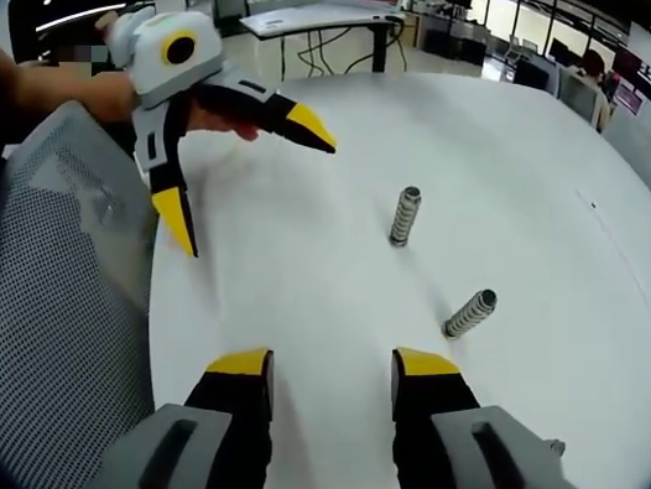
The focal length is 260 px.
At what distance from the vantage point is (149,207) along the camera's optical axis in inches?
10.31

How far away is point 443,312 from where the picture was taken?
6.99 inches

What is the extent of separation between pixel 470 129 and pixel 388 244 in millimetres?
287

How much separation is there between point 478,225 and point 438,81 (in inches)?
18.23

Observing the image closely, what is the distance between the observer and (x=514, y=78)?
118.37 inches

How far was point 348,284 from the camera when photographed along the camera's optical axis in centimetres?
19.6

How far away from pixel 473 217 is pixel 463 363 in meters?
0.15

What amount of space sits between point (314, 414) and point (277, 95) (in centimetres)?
23.5

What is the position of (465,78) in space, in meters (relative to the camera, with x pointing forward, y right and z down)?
(0.525, 0.378, -0.440)

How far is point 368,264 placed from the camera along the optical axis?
206mm

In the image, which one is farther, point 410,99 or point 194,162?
point 410,99

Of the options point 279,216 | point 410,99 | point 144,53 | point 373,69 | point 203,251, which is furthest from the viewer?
point 373,69

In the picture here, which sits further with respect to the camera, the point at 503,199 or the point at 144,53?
the point at 503,199

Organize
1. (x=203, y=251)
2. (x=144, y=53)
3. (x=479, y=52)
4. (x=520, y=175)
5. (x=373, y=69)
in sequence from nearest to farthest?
(x=144, y=53)
(x=203, y=251)
(x=520, y=175)
(x=373, y=69)
(x=479, y=52)

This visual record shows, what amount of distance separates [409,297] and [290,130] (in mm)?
158

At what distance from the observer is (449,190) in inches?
10.11

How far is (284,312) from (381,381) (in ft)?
0.28

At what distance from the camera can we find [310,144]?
197mm

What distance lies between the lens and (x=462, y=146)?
31.1cm

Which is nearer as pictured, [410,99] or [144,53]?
[144,53]

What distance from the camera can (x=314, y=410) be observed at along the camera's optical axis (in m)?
0.14

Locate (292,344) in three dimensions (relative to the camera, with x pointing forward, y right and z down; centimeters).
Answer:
(16.9, -2.2, 6.8)

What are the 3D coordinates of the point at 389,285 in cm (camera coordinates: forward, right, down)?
(19.4, 4.8, 3.1)
